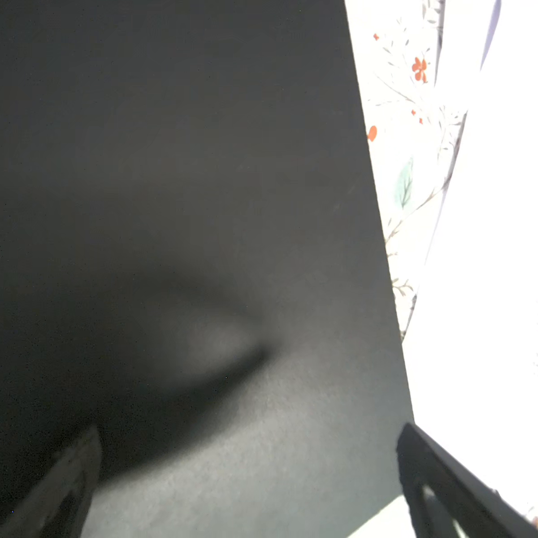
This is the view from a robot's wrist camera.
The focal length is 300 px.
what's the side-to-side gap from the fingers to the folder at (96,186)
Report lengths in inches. 1.8 in left
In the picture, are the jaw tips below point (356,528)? no
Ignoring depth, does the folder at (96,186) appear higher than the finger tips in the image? yes
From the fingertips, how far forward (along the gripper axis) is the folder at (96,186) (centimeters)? 3.6 cm
